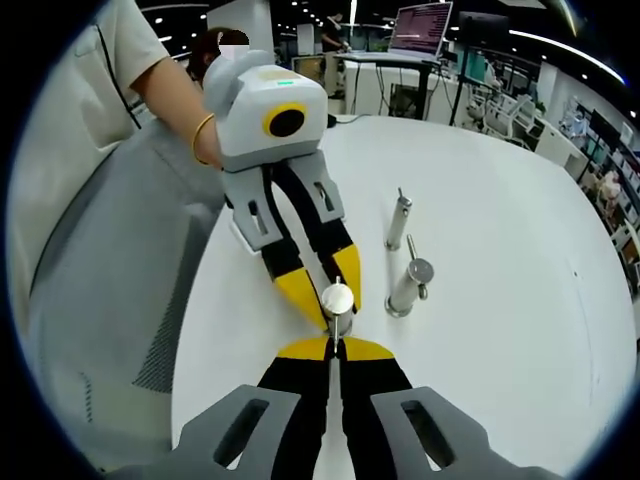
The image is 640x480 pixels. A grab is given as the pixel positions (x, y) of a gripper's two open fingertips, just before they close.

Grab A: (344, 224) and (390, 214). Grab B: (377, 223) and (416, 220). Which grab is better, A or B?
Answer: B

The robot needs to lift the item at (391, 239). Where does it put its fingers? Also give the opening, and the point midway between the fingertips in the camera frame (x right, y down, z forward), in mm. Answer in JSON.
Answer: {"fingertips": [[379, 220], [410, 215]], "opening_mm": 35, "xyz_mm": [64, -26, 202]}

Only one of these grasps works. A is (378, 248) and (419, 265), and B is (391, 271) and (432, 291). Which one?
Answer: B

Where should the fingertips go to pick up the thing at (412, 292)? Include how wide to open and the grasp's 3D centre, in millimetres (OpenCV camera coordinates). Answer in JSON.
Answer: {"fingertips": [[391, 275], [429, 303]], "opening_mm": 38, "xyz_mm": [63, 35, 156]}

